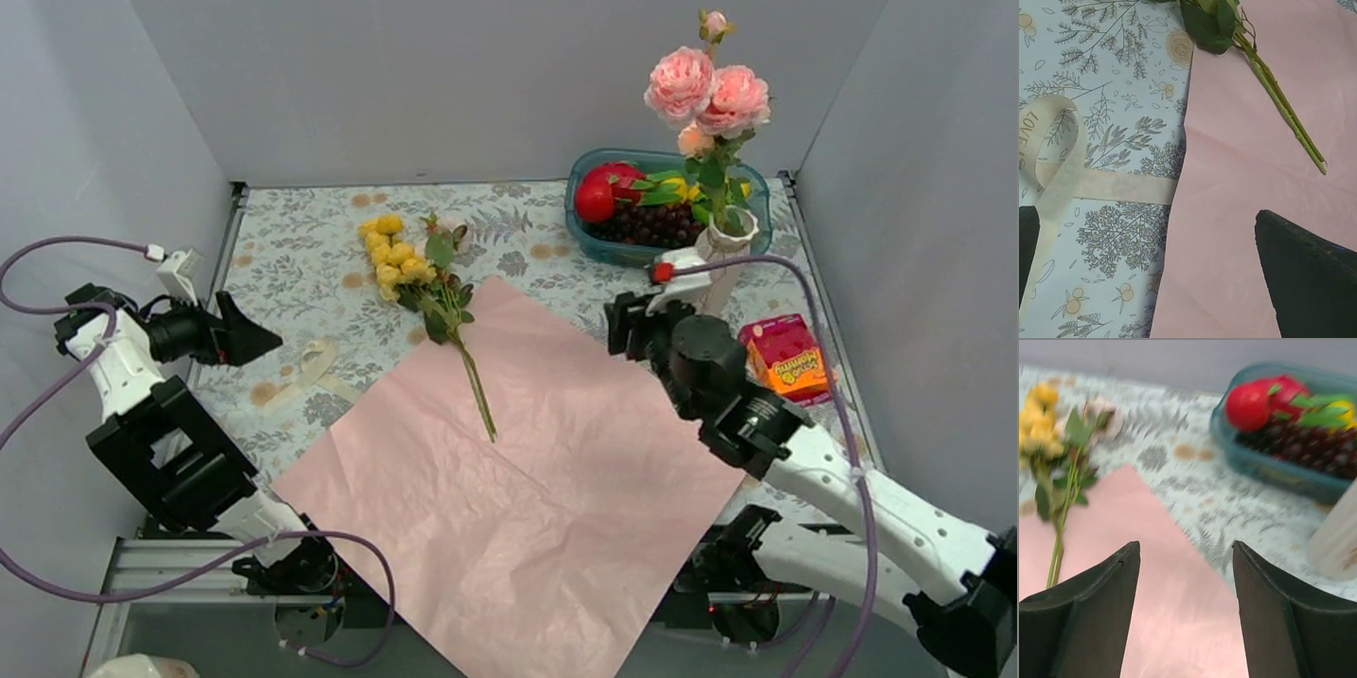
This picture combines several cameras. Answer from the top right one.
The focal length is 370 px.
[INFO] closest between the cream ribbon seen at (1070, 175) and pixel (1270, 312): cream ribbon seen at (1070, 175)
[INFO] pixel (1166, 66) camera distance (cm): 37.0
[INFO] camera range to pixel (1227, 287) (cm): 36.6
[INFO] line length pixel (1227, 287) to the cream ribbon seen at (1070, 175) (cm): 18.9
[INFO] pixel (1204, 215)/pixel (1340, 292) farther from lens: pixel (1204, 215)
